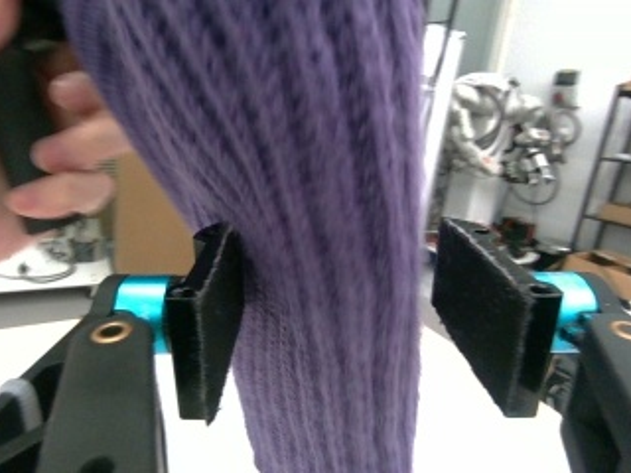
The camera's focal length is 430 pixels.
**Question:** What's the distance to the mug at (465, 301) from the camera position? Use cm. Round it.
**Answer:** I don't see any mug in this image.

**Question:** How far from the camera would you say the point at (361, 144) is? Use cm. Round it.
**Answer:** ~9 centimetres

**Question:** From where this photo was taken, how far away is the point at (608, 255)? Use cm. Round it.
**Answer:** ~265 centimetres

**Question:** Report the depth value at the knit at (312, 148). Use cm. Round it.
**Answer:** ~9 centimetres

